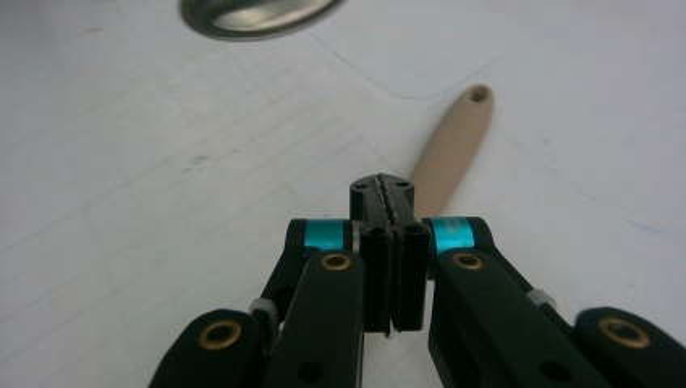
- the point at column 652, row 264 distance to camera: 141 millimeters
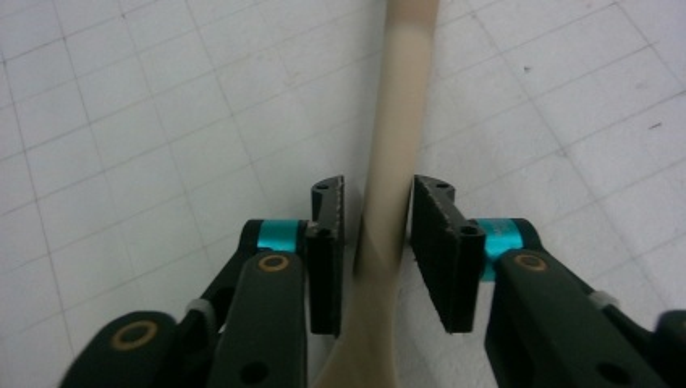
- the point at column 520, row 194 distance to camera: 111 millimeters
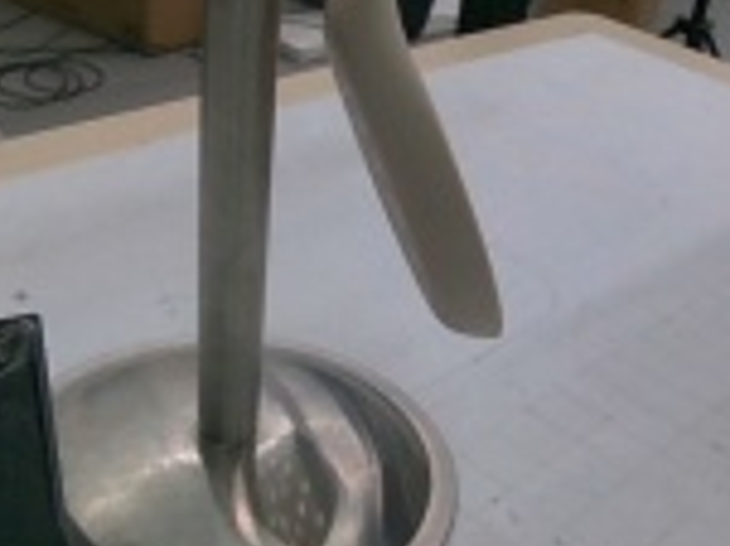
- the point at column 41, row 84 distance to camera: 2188 millimeters
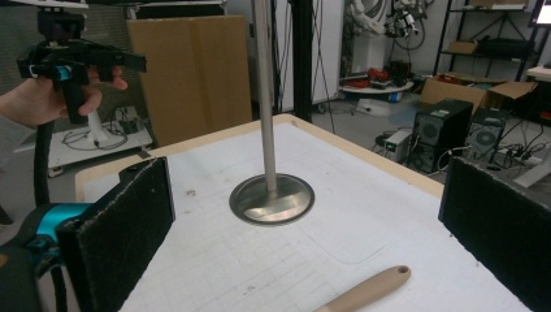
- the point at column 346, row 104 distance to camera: 2922 millimeters
